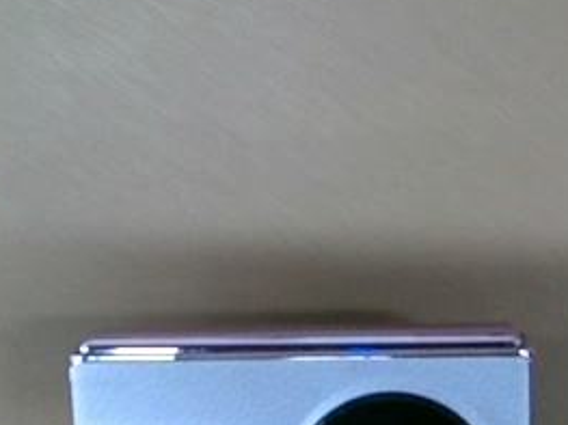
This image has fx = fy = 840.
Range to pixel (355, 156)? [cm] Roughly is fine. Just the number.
16
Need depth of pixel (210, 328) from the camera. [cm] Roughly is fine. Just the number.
15
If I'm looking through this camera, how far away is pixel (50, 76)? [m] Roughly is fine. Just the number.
0.16
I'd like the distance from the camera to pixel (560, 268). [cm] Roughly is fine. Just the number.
15
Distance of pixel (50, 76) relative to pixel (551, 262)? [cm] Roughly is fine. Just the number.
10
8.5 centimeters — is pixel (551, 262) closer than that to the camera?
No
